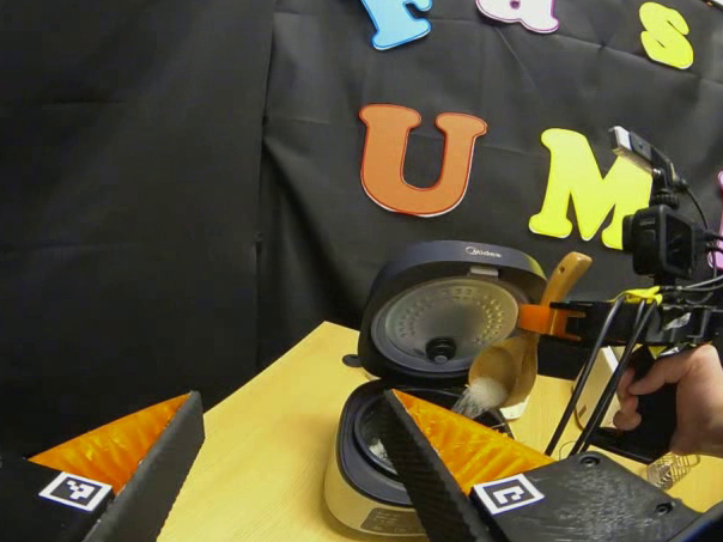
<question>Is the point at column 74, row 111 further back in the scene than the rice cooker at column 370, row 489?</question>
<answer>Yes.</answer>
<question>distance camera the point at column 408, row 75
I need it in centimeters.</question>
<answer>84.6 centimeters.</answer>
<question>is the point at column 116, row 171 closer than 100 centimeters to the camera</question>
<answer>Yes.</answer>
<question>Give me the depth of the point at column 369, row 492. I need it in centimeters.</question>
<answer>30.4 centimeters.</answer>
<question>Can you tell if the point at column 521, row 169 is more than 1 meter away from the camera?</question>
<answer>No.</answer>
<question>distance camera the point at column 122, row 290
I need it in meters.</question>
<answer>0.709 meters.</answer>
